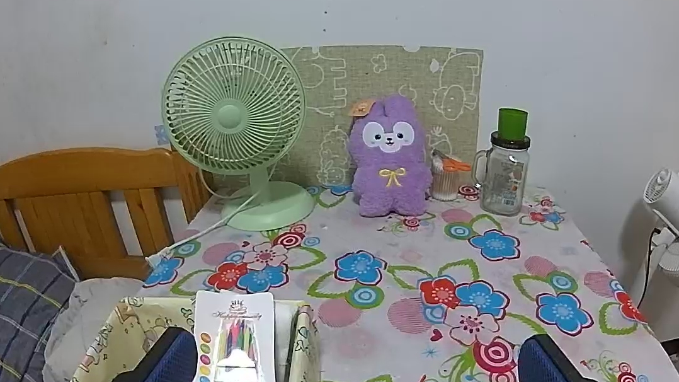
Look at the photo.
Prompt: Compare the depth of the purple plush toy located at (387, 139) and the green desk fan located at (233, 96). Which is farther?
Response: Looks like the purple plush toy.

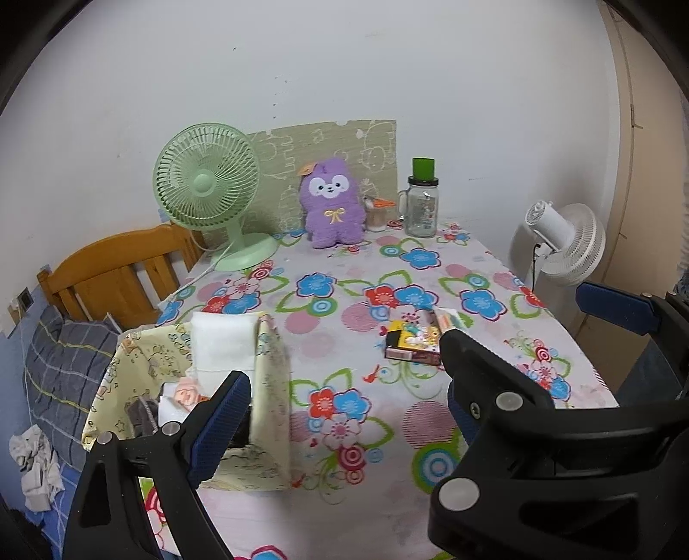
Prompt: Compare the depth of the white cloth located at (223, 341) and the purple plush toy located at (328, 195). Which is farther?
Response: Looks like the purple plush toy.

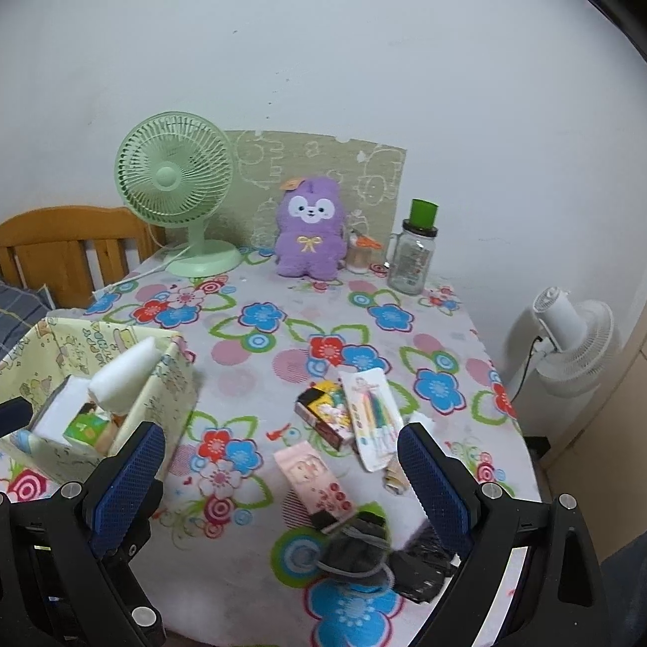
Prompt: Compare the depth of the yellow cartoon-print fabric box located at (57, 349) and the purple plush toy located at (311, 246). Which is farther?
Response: Looks like the purple plush toy.

